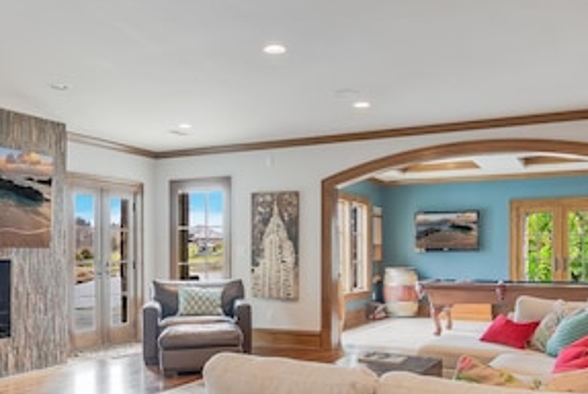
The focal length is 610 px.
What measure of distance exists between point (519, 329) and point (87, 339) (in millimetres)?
5074

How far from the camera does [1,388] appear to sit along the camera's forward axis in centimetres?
533

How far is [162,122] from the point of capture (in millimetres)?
6587

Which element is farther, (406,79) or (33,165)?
(33,165)

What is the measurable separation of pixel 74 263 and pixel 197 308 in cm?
179

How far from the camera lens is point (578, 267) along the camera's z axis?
10276 mm

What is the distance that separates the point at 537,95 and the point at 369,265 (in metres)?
5.95

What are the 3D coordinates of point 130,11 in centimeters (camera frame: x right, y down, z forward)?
(-94, -105, 360)

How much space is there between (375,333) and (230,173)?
335cm

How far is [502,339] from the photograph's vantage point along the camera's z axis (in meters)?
5.07

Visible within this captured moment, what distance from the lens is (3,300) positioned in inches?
233

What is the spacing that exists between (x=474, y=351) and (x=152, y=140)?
475cm

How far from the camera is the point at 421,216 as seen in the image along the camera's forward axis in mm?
11449

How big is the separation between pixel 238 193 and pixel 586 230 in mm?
6118

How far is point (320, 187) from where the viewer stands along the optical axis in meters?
7.43

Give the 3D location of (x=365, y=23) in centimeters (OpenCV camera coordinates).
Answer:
(44, -104, 382)

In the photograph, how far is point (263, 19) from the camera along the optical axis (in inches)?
147

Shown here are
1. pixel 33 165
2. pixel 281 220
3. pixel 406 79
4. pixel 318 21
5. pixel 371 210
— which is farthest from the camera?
pixel 371 210

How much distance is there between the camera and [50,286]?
634cm

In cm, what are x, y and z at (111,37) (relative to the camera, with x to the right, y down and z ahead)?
(-118, -101, 404)

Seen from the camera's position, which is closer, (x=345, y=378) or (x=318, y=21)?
(x=345, y=378)

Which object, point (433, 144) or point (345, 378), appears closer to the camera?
point (345, 378)

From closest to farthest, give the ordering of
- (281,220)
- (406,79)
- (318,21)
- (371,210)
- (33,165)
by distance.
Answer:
(318,21) < (406,79) < (33,165) < (281,220) < (371,210)
